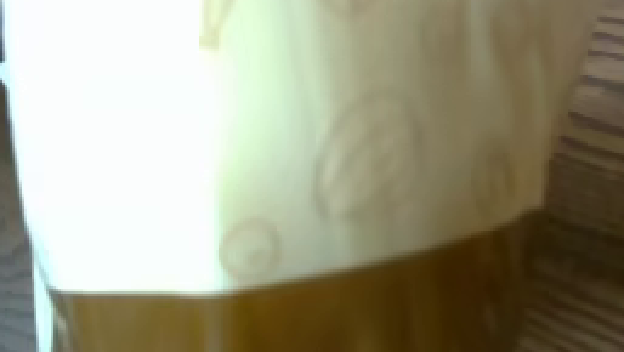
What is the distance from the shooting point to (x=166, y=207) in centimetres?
6.1

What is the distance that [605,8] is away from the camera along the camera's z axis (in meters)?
0.200

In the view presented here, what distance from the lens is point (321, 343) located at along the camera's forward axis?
0.059 meters

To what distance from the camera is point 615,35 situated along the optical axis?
7.75 inches

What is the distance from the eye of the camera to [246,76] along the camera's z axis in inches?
2.37

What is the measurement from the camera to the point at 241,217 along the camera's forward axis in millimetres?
60

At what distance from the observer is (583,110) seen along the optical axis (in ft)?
0.657

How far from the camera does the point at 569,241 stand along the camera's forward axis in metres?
0.198

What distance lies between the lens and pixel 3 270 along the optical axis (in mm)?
403
